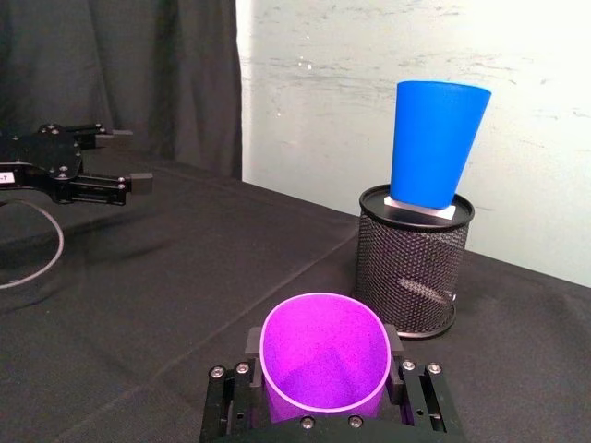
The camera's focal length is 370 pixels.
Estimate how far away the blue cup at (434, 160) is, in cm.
24.3
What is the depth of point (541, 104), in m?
0.576
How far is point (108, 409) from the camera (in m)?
0.215
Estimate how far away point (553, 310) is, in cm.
32.1
